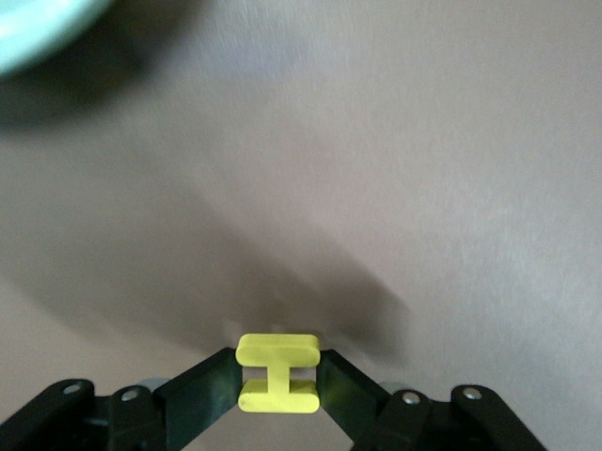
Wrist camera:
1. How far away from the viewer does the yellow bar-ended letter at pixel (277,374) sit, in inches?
5.3 inches
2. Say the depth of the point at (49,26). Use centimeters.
12.7 centimeters
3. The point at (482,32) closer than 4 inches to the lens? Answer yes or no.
no
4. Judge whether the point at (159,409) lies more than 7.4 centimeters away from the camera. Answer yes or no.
yes
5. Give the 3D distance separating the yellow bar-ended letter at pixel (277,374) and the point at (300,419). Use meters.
0.044 meters
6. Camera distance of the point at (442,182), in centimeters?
13.7 centimeters
